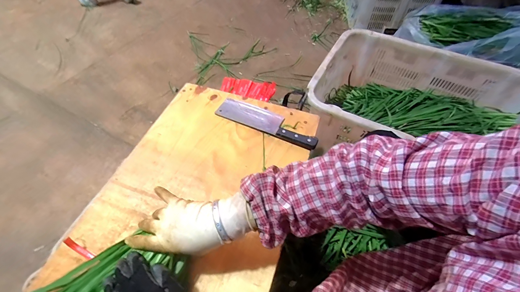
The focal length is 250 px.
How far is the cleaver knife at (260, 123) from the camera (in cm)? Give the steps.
Opposite edges: (220, 105), (318, 142)
Physical size across the view ≈ 26.4 cm
Size in the image = √((318 - 220)² + (142 - 105)²) = 105 px
Depth = focal length · physical size / size in the image = 250 · 26.4 / 105 = 62.9 cm
